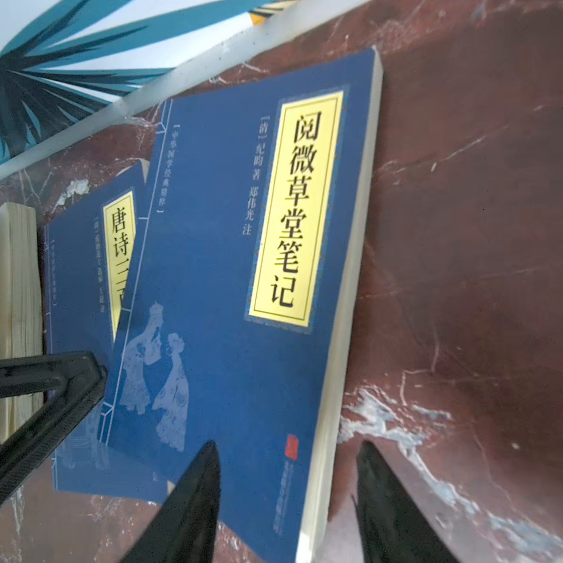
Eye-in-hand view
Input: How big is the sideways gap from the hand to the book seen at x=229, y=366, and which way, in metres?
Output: 0.026 m left, roughly.
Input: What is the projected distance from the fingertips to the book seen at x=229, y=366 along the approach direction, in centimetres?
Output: About 4.8 cm.
